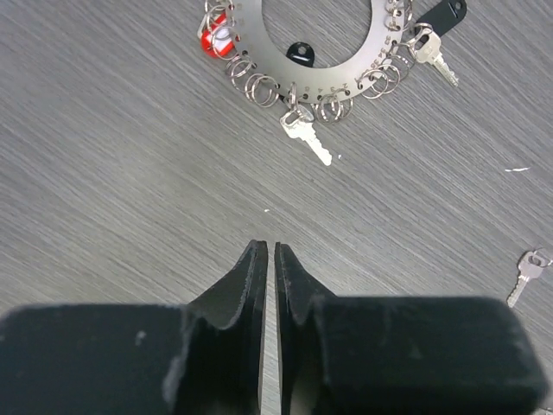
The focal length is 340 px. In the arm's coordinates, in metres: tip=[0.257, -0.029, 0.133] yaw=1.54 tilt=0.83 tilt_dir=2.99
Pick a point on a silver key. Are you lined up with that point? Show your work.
Silver key: pixel (532, 264)
Where the gripper would land if it went straight down: (252, 224)
Error right in the picture ≈ 0.249 m
Error up in the picture ≈ -0.039 m
Picture right, in the arm's axes = (cos(yaw), sin(yaw)) = (cos(1.54), sin(1.54)) = (0.031, 1.000)
Picture up, in the arm's axes = (-sin(yaw), cos(yaw)) = (-1.000, 0.031)
Move = error right × picture right + error up × picture up = 0.249 × (0.031, 1.000) + (-0.039) × (-1.000, 0.031) = (0.047, 0.248) m
Goal = tip + move = (0.257, -0.029) + (0.047, 0.248) = (0.304, 0.219) m
Distance to move = √(0.047² + 0.248²) = 0.252 m
Lined up (within 0.02 m)? 0.252 ≥ 0.02, so no
